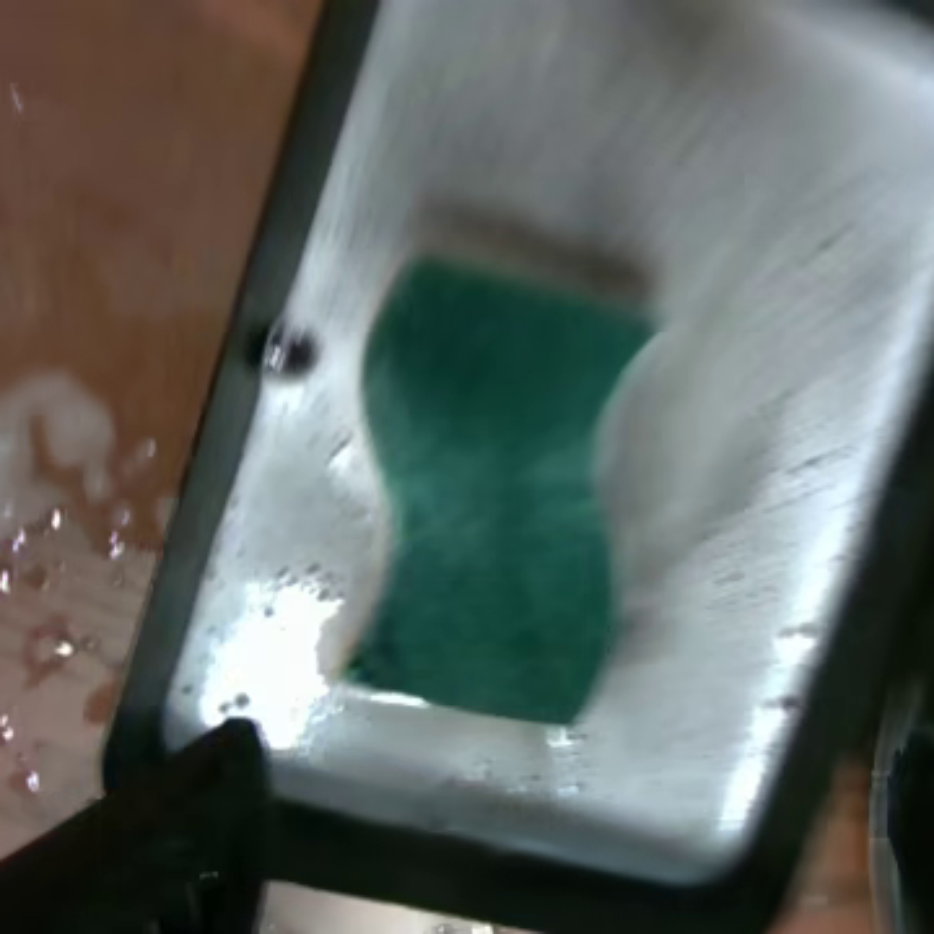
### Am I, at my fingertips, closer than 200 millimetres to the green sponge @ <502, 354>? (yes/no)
Yes.

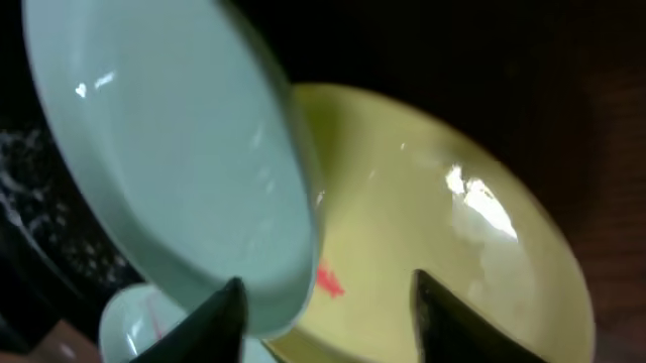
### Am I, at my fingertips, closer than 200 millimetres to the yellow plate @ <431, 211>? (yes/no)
Yes.

